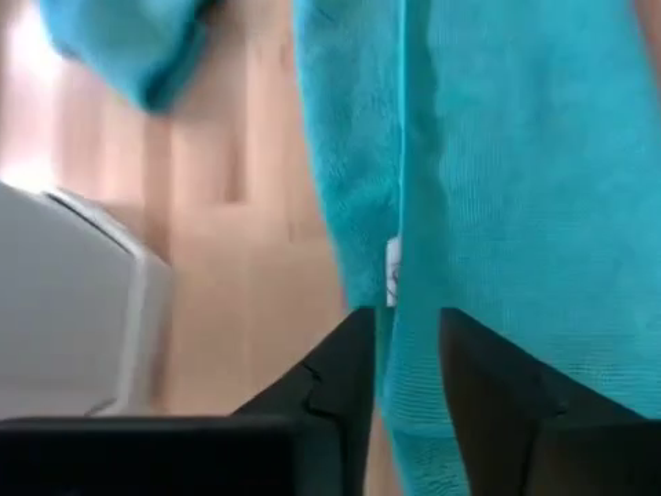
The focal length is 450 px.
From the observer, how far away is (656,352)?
0.166m

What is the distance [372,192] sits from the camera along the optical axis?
211 millimetres

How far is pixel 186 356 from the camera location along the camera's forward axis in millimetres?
229

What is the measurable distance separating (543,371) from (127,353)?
0.187m

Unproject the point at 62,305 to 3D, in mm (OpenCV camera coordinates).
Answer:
(-96, 21, 170)

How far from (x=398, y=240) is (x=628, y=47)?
0.138 m

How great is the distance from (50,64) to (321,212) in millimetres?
200

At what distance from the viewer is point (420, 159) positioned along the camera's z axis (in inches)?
8.11

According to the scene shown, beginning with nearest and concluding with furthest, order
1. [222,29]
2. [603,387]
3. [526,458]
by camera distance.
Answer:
[526,458] → [603,387] → [222,29]

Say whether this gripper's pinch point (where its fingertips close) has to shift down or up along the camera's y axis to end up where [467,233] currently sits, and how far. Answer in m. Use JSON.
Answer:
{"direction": "up", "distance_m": 0.026}

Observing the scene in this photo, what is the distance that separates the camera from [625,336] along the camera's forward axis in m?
0.167

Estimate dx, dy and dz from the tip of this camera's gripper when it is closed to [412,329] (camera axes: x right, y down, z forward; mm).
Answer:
(15, 16, 86)

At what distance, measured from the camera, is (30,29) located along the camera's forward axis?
11.59 inches

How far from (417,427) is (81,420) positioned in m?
0.171

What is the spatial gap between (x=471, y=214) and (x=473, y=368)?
12.8cm

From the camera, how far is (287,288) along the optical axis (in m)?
0.221

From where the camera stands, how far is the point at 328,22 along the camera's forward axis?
234 millimetres

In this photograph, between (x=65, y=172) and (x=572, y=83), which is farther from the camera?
(x=65, y=172)

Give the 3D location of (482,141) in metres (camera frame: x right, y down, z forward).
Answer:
(0.070, -0.049, 0.200)

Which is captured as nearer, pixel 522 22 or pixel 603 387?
pixel 603 387

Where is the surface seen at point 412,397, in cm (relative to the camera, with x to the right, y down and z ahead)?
(3.5, 6.4, 18.7)

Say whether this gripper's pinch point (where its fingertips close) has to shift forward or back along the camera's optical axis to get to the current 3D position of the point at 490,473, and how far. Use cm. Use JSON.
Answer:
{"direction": "back", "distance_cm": 3.6}

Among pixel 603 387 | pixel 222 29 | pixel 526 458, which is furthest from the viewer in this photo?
pixel 222 29

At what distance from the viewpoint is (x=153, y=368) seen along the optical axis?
0.227m

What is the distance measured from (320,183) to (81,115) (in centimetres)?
15.6

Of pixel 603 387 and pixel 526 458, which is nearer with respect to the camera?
pixel 526 458

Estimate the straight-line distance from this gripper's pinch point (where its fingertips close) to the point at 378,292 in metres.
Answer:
0.097
